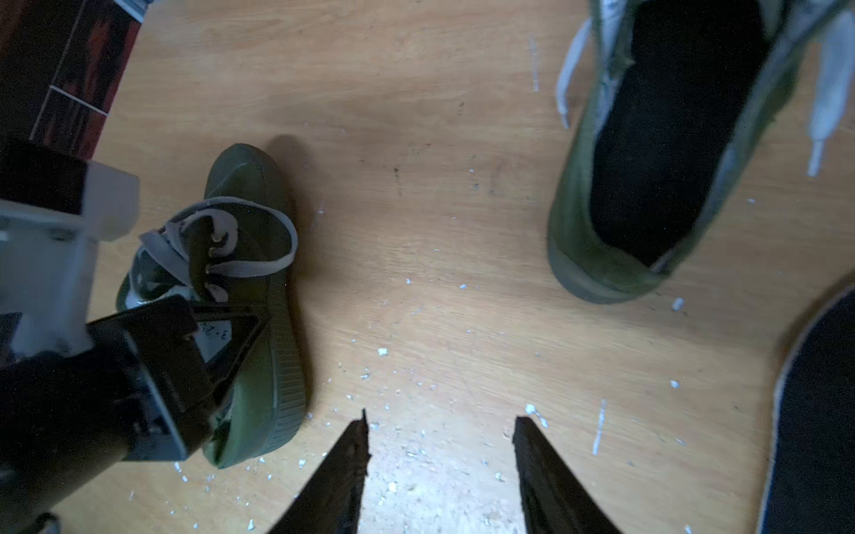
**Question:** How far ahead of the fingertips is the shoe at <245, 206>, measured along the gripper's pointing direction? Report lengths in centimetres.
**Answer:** It's 18.3 centimetres.

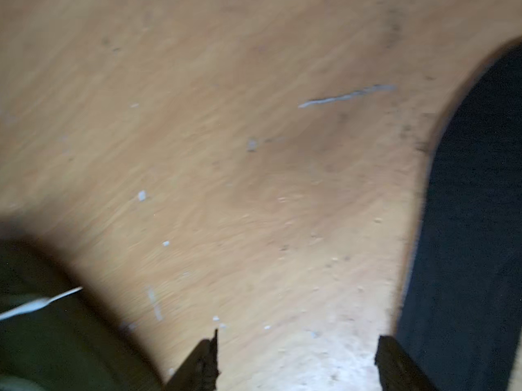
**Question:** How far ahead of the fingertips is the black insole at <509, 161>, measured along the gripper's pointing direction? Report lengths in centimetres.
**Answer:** It's 9.4 centimetres.

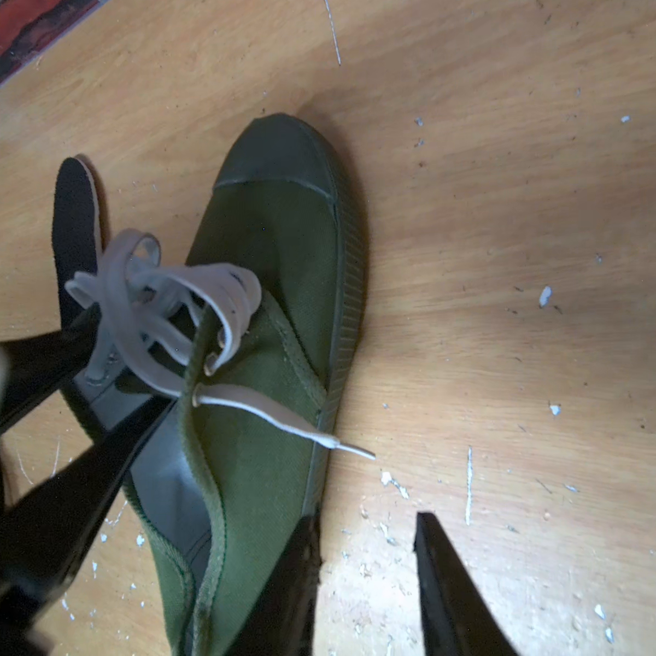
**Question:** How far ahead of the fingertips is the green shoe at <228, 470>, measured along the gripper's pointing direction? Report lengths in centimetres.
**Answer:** It's 6.0 centimetres.

